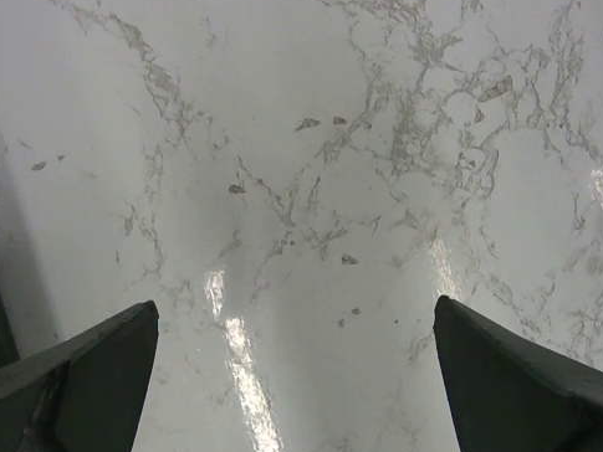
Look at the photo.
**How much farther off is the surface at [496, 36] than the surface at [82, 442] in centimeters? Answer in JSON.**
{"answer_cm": 22.9}

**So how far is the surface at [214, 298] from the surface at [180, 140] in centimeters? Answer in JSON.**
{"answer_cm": 10.3}

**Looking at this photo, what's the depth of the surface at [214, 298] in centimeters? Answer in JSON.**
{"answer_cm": 31.2}

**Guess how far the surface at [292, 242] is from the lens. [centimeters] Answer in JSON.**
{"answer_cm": 31.5}

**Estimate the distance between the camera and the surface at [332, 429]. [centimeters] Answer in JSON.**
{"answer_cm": 31.2}

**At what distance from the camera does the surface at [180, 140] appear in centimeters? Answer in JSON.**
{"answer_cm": 31.4}

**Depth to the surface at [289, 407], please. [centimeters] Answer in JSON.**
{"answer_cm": 31.2}

